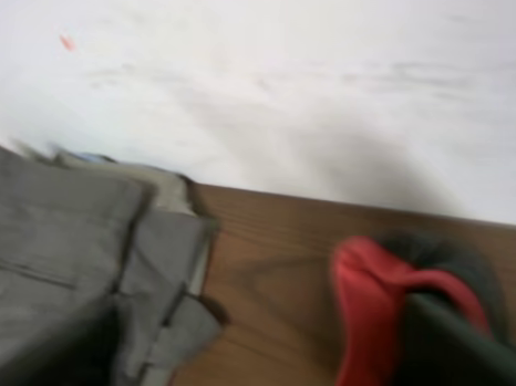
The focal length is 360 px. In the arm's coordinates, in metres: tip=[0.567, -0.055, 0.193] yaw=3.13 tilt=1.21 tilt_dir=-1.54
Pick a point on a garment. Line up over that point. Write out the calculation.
Garment: pixel (16, 257)
Going straight down, the gripper lands: below the picture
Gap right in the picture ≈ -0.231 m
Gap up in the picture ≈ 0.122 m
Picture right, in the arm's axes = (cos(yaw), sin(yaw)) = (cos(3.13), sin(3.13)) = (-1.000, 0.012)
Picture up, in the arm's axes = (-sin(yaw), cos(yaw)) = (-0.012, -1.000)
Move = gap right × picture right + gap up × picture up = -0.231 × (-1.000, 0.012) + 0.122 × (-0.012, -1.000) = (0.230, -0.125) m
Target = tip + move = (0.567, -0.055) + (0.230, -0.125) = (0.797, -0.180) m
Length of the move = √(0.230² + (-0.125)²) = 0.262 m
Lined up before moving (within 0.02 m)? 0.262 ≥ 0.02, so no
